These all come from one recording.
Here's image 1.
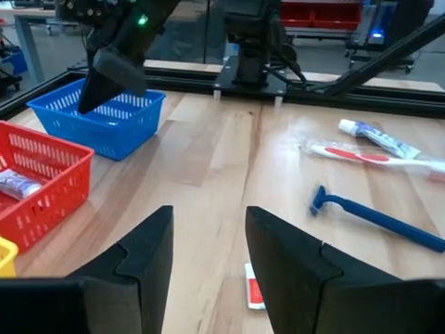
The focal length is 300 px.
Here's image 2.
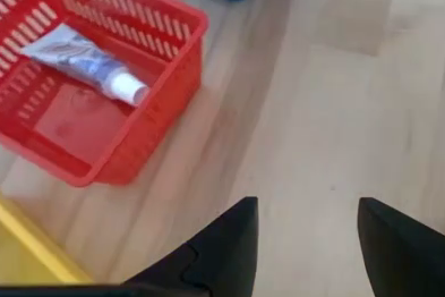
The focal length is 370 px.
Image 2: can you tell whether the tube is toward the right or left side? Left.
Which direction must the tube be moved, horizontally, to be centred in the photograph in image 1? Left.
